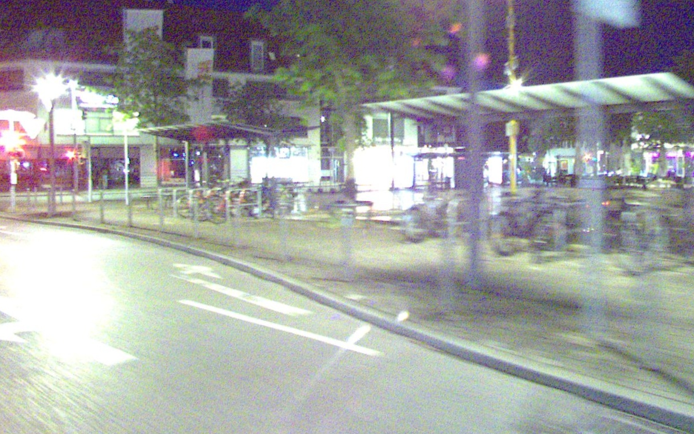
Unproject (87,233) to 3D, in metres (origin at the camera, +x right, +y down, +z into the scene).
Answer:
(-6.59, 0.38, 15.37)

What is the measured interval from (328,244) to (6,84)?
47.5 metres

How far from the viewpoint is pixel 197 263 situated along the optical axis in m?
9.77

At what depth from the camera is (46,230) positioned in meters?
16.4

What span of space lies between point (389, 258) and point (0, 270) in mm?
6114

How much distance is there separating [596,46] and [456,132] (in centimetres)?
6172

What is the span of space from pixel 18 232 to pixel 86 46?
3770 cm

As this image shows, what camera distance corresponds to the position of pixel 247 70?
53776 millimetres

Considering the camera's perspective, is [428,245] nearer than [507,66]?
Yes

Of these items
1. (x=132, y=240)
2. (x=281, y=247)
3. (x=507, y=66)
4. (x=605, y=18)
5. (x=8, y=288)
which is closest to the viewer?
(x=605, y=18)

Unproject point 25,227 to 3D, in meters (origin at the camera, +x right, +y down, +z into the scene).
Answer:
(-9.48, 0.26, 17.95)

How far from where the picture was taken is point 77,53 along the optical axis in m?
47.9

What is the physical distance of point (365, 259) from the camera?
867 centimetres

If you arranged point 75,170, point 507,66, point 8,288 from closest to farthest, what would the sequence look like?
point 8,288 < point 507,66 < point 75,170

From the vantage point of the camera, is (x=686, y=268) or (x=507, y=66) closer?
(x=686, y=268)

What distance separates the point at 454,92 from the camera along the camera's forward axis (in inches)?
357

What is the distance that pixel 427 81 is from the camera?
13.0 metres

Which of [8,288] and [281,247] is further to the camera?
[281,247]

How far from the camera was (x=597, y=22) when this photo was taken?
14.6 feet

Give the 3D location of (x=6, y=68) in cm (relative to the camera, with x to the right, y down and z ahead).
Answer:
(-2720, -1166, 4774)

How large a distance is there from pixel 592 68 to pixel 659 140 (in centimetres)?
3669

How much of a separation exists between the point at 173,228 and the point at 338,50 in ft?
19.4

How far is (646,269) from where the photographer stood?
283 inches
